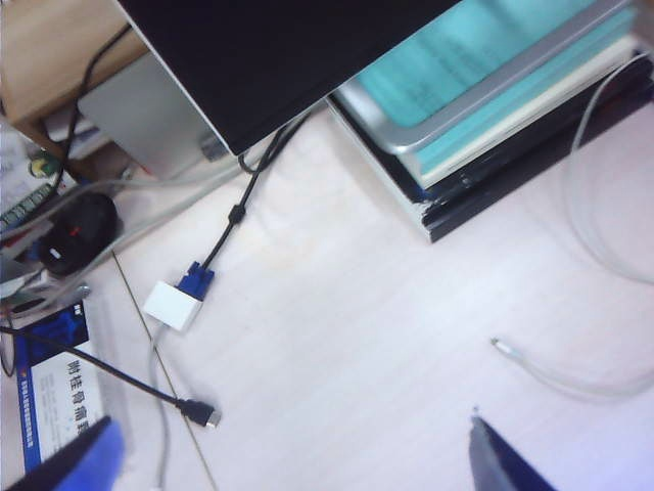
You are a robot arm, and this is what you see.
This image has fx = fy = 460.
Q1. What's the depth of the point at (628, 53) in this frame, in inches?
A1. about 18.5 inches

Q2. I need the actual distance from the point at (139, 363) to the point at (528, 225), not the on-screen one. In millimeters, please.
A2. about 458 millimeters

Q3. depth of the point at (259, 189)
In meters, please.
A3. about 0.582 meters

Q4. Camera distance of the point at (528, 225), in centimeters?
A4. about 49.1 centimeters

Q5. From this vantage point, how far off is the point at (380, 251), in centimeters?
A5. about 51.8 centimeters

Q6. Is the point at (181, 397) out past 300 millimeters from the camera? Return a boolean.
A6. true

